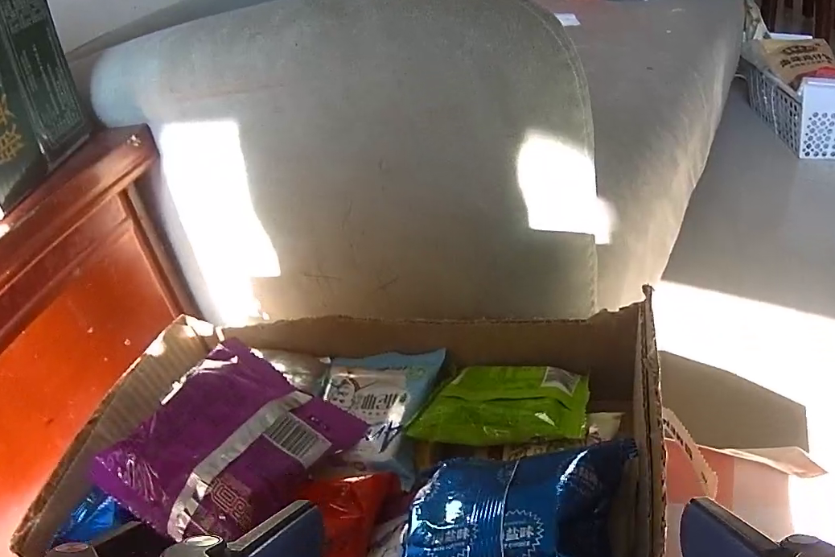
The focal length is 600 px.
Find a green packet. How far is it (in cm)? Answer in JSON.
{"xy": [487, 402], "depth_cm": 28.0}
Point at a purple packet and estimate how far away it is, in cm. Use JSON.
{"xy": [220, 457], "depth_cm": 23.8}
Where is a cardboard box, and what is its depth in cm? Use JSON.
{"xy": [613, 348], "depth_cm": 30.1}
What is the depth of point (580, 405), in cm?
27.6
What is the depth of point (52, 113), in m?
0.294
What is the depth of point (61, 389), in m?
0.325
